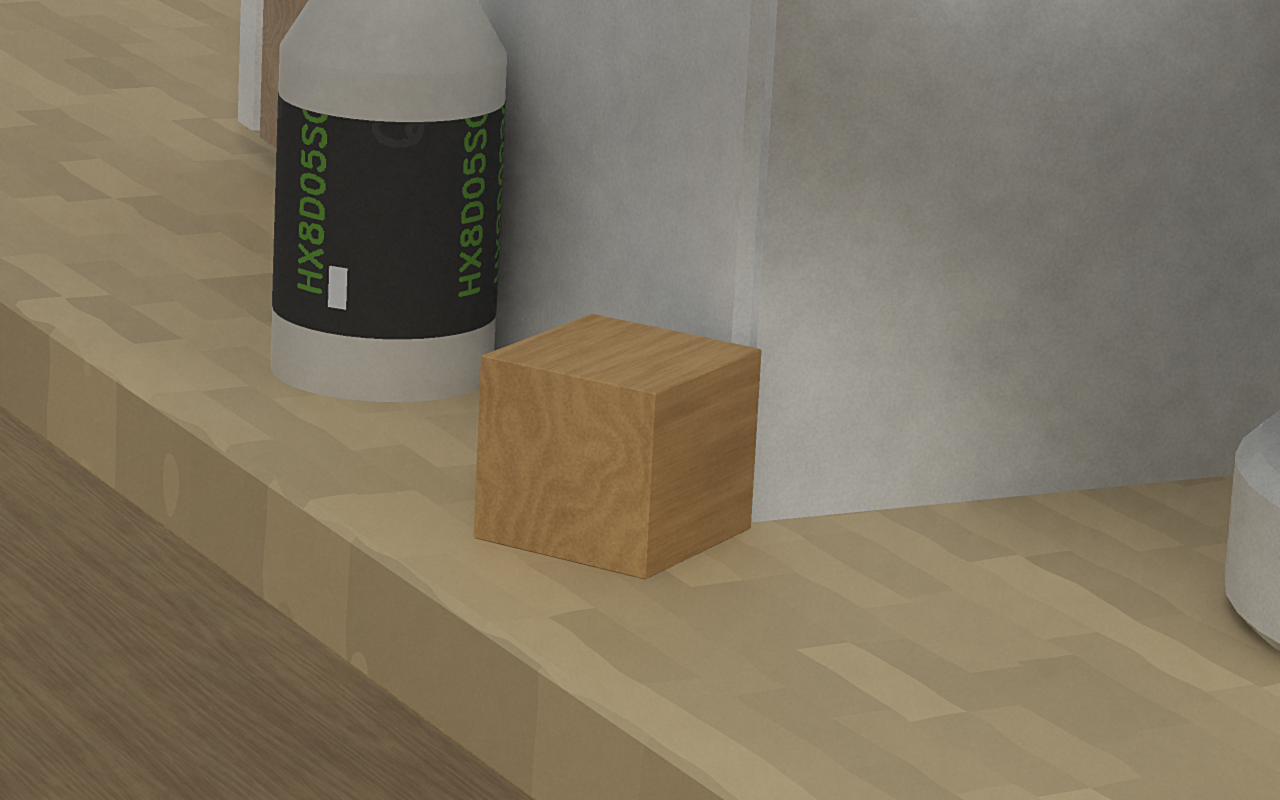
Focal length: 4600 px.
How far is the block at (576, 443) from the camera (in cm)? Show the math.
Actual size ~ 6.0 cm
Edges: (478, 437), (754, 454)
Apparent size = sqrt((754 - 478)**2 + (454 - 437)**2) = 277 px
Depth = focal length * actual size / apparent size = 4600 * 6.0 / 277 = 99.6 cm
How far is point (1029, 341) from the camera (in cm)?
100.2
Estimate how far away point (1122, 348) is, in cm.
101.3
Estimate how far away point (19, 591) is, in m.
3.013
